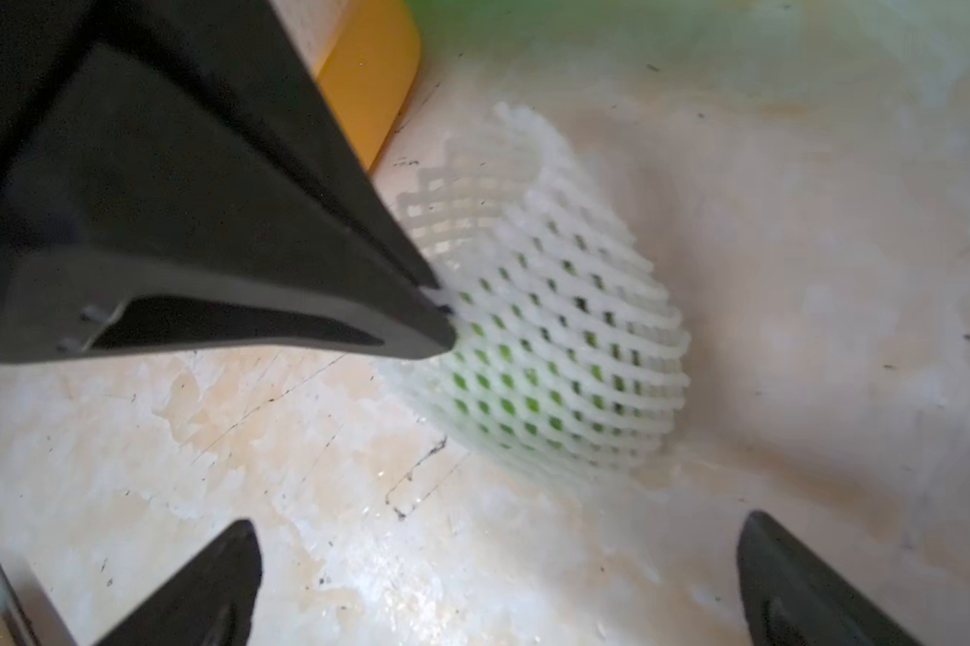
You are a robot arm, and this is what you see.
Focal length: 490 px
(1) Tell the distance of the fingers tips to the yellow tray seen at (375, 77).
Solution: 21.3 centimeters
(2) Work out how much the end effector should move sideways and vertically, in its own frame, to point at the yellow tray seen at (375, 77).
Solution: 5.9 centimeters to the left; 6.2 centimeters up
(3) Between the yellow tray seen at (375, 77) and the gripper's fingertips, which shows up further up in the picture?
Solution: the yellow tray seen at (375, 77)
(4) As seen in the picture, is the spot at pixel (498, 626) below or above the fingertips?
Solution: below
